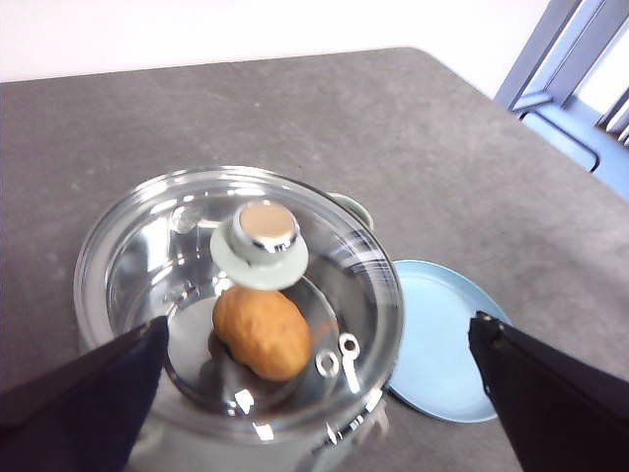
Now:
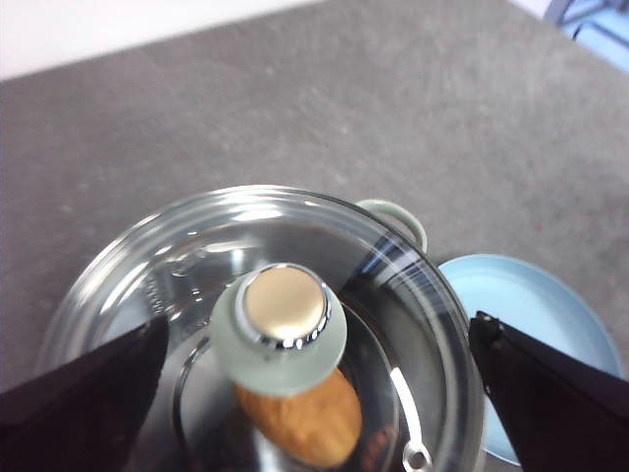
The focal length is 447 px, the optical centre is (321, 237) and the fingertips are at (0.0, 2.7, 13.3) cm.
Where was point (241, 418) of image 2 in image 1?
[215, 348]
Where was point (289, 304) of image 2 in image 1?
[270, 227]
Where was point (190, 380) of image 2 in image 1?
[177, 318]
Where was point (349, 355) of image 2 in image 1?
[304, 309]
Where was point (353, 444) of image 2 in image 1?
[304, 361]
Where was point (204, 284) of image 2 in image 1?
[189, 249]
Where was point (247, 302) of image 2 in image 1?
[242, 221]
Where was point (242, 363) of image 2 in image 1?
[233, 266]
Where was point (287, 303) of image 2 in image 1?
[268, 226]
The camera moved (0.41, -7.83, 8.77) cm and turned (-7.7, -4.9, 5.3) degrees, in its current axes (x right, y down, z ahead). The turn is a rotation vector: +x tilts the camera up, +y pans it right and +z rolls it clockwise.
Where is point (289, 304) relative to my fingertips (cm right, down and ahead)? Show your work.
In image 1: (270, 227)
Lens distortion: small
Corrected for the turn = (270, 227) rotated by (7.7, 4.9, -5.3) degrees = (305, 170)
Disparity in y = 170 - 304 = -134 px
Pixels from centre = 170 - 237 = -67 px
Depth = (focal length * move down - pixels from centre * move ahead) / disparity = (447 * (-7.83) - (-67) * 8.77) / (-134) = (-3500.01 - (-587.59)) / (-134) = -2912.42 / (-134) = 21.7 cm
Right of the camera = (x - centre x) * depth / focal length = (289 - 321) * 21.7 / 447 = -1.6 cm
Down from the camera = (y - centre y) * depth / focal length = (304 - 237) * 21.7 / 447 = 3.3 cm
Offset = (right, down, depth) - fingertips = (-1.6, 3.3, 21.7) - (0.0, 2.7, 13.3) = (-1.6, 0.6, 8.4) cm
Is that point where the fingertips would close? no
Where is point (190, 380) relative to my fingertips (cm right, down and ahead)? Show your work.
In image 1: (177, 318)
Lens distortion: small
Corrected for the turn = (177, 318) rotated by (7.7, 4.9, -5.3) degrees = (225, 267)
Disparity in y = 267 - 380 = -113 px
Pixels from centre = 267 - 237 = 30 px
Depth = (focal length * move down - pixels from centre * move ahead) / disparity = (447 * (-7.83) - 30 * 8.77) / (-113) = (-3500.01 - 263.1) / (-113) = -3763.11 / (-113) = 33.3 cm
Right of the camera = (x - centre x) * depth / focal length = (190 - 321) * 33.3 / 447 = -9.8 cm
Down from the camera = (y - centre y) * depth / focal length = (380 - 237) * 33.3 / 447 = 10.7 cm
Offset = (right, down, depth) - fingertips = (-9.8, 10.7, 33.3) - (0.0, 2.7, 13.3) = (-9.8, 8.0, 20.0) cm
Is that point where the fingertips would close? no
